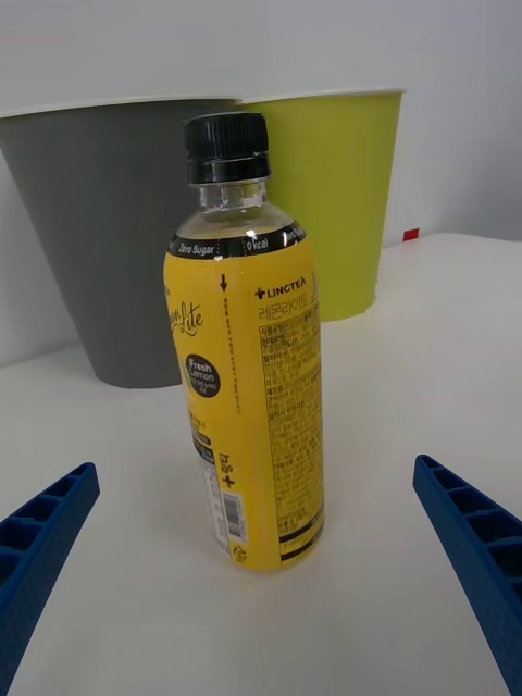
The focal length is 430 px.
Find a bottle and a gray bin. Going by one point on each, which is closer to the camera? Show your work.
Bottle: at (241, 294), depth ≈ 14.8 cm
Gray bin: at (106, 203), depth ≈ 30.4 cm
Comparison: 14.8 < 30.4
Closer: bottle
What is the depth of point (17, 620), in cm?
8.8
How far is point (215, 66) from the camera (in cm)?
48.5
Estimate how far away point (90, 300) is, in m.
0.353
